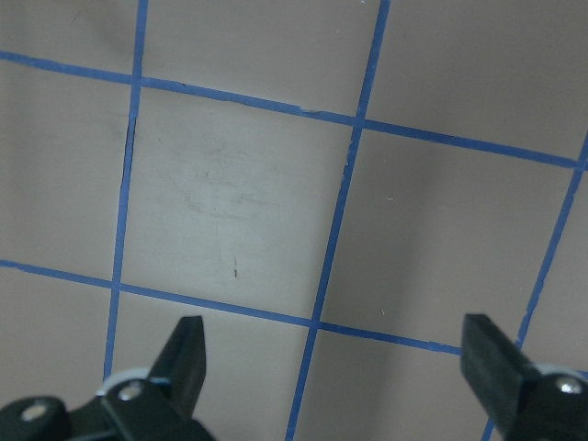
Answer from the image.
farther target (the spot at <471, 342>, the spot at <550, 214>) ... spot at <550, 214>
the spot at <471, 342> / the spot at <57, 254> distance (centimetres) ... 50
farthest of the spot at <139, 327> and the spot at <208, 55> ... spot at <139, 327>
